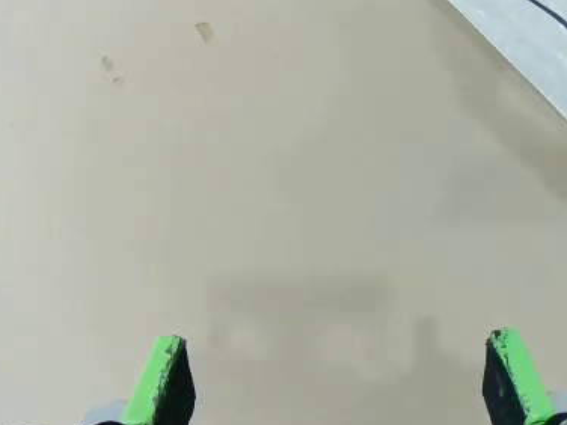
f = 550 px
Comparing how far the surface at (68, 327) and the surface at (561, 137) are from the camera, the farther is the surface at (68, 327).
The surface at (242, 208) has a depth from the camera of 27 centimeters.
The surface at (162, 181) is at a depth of 28 centimeters.
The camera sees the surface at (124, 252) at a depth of 28 centimeters.
